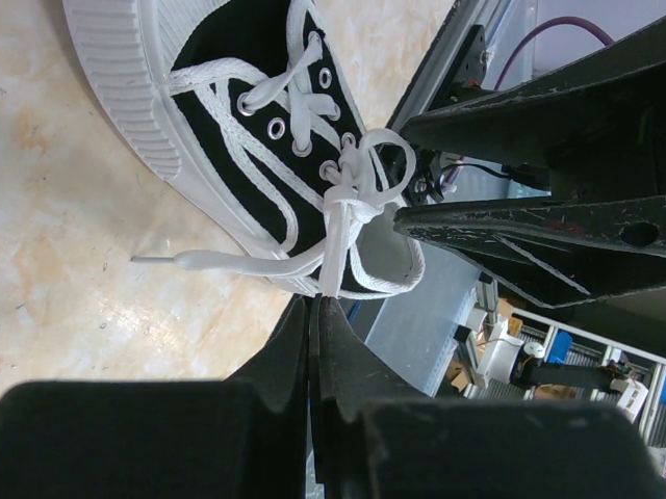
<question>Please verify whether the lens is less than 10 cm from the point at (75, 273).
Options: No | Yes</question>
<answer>No</answer>
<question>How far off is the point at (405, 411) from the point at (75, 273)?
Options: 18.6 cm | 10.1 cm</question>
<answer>18.6 cm</answer>
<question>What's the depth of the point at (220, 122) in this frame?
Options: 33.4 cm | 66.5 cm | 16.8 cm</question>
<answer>16.8 cm</answer>
